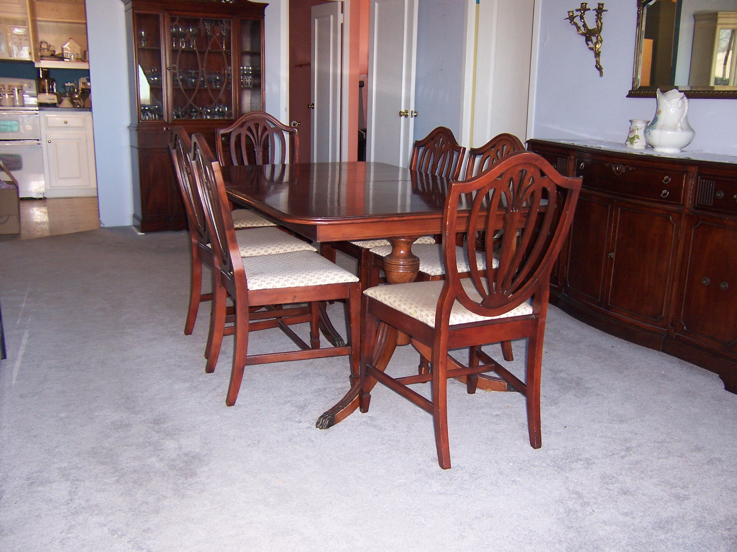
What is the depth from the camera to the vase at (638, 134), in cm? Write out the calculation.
Edge pixels: (639, 119), (635, 149)
Actual size across the line of sight ≈ 15.0 cm
Apparent size = √((639 - 635)² + (149 - 119)²) = 30 px
Focal length ≈ 700 px
Depth = focal length × actual size / apparent size = 700 × 15.0 / 30 = 350.0 cm
